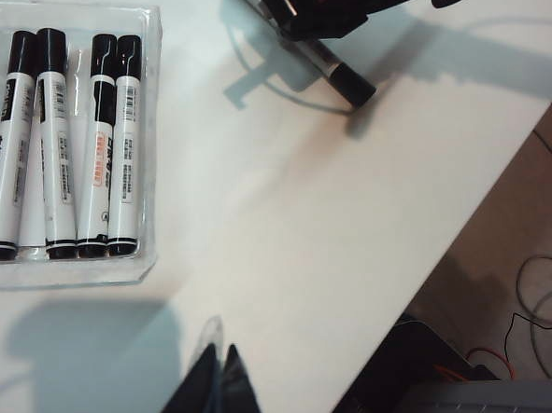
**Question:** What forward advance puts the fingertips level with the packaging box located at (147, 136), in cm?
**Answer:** 17.6 cm

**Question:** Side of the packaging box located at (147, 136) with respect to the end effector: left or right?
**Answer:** left

